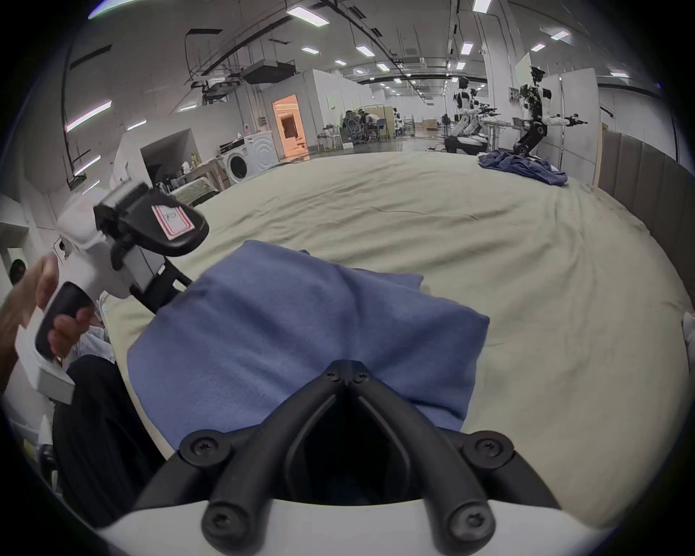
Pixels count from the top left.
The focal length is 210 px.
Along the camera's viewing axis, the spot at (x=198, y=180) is 131cm out.
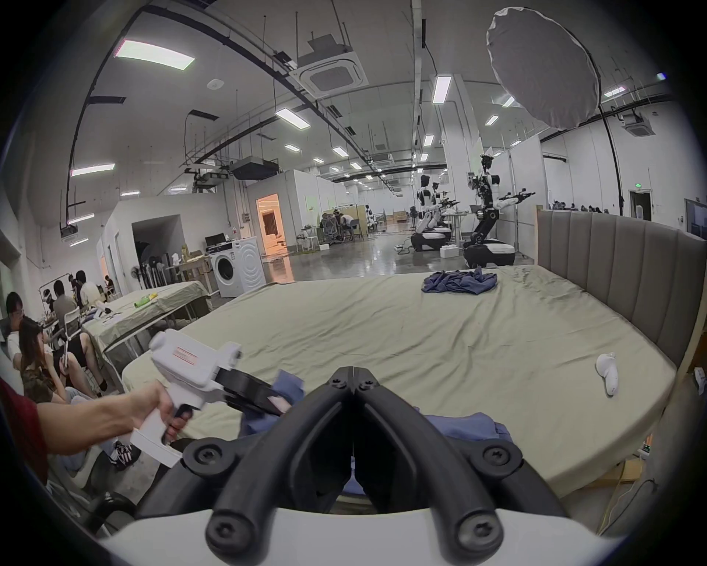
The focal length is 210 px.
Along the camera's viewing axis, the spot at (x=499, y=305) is 65cm out.
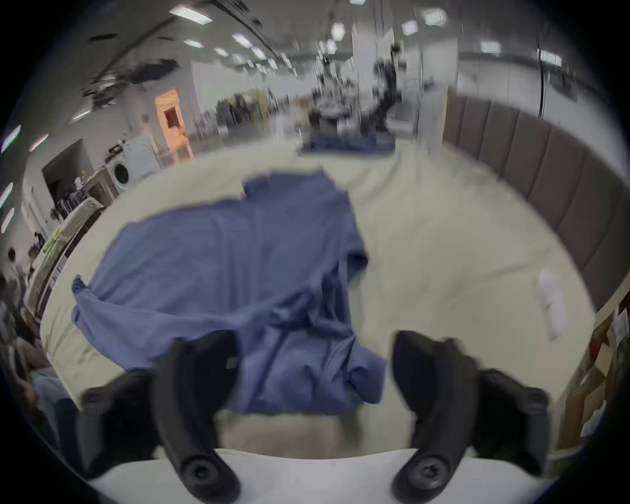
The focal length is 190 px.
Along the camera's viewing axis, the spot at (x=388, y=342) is 15cm out.
